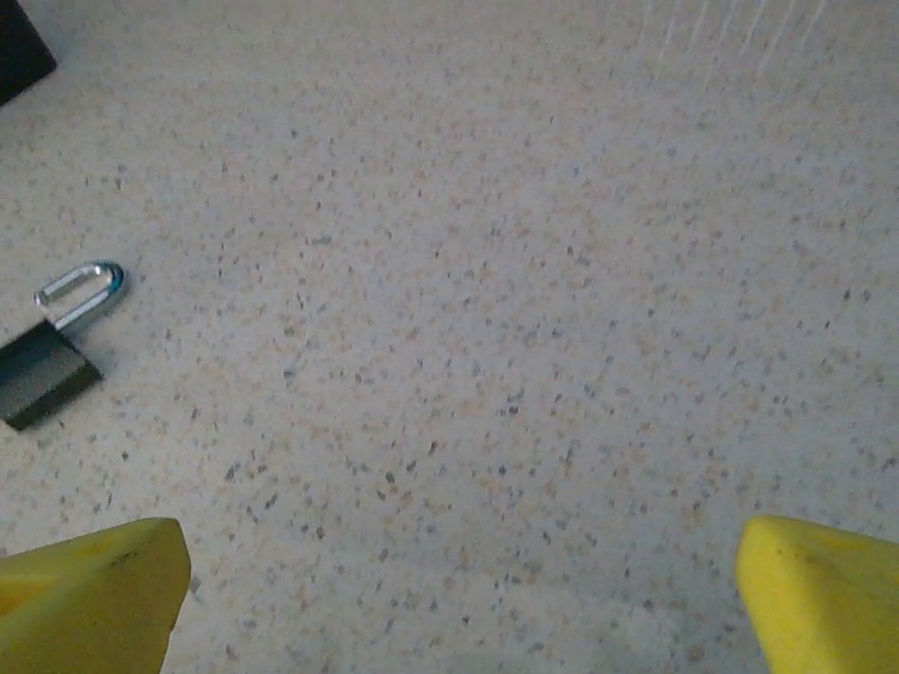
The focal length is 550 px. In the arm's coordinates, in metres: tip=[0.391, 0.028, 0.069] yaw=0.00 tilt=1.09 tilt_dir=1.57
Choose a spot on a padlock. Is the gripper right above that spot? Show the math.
Padlock: pixel (45, 371)
Spot straight below the gripper: (459, 613)
Error right in the image: about -0.134 m
Error up in the image: about 0.071 m
Image right, in the arm's axes = (cos(yaw), sin(yaw)) = (cos(0.00), sin(0.00)) = (1.000, 0.000)
Image up, in the arm's axes = (-sin(yaw), cos(yaw)) = (0.000, 1.000)
Move = error right * image right + error up * image up = -0.134 * (1.000, 0.000) + 0.071 * (0.000, 1.000) = (-0.134, 0.071) m
New position = tip + move = (0.391, 0.028) + (-0.134, 0.071) = (0.257, 0.099) m
Length of the move = sqrt((-0.134)^2 + 0.071^2) = 0.152 m
Lined up (within 0.02 m)? 0.152 >= 0.02, so no
